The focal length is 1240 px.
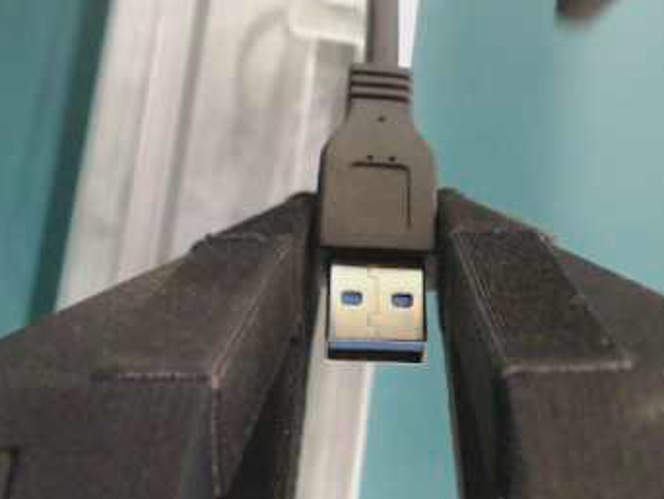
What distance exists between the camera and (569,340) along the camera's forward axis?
9.3 centimetres

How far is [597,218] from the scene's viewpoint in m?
0.268

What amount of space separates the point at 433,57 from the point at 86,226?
0.281ft

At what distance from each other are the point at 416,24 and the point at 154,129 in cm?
6.6

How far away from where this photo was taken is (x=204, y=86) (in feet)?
0.801

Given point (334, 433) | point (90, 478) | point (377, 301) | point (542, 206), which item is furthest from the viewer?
point (542, 206)

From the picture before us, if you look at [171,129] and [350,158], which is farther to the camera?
[171,129]

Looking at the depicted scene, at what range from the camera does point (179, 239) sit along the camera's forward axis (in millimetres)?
239

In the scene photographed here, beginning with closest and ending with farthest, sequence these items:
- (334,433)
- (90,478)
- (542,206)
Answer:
(90,478)
(334,433)
(542,206)

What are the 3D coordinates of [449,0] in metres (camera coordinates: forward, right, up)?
(0.272, 0.026, 0.055)

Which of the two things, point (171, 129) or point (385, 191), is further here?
point (171, 129)

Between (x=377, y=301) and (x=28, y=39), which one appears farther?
(x=28, y=39)

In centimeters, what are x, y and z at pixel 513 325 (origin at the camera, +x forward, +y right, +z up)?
(9.8, 1.4, -0.6)

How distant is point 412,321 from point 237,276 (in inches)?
1.73

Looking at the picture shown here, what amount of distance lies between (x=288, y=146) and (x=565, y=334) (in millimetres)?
155

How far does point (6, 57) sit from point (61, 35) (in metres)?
0.012

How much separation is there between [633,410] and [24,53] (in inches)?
8.07

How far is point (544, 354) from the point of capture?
9.1 centimetres

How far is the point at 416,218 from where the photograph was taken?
15.5cm

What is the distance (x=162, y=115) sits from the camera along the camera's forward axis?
242 millimetres

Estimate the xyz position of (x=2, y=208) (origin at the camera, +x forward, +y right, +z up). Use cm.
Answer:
(25.7, -6.7, 0.8)

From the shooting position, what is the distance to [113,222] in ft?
0.778

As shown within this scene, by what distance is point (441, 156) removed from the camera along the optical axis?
26.7 centimetres
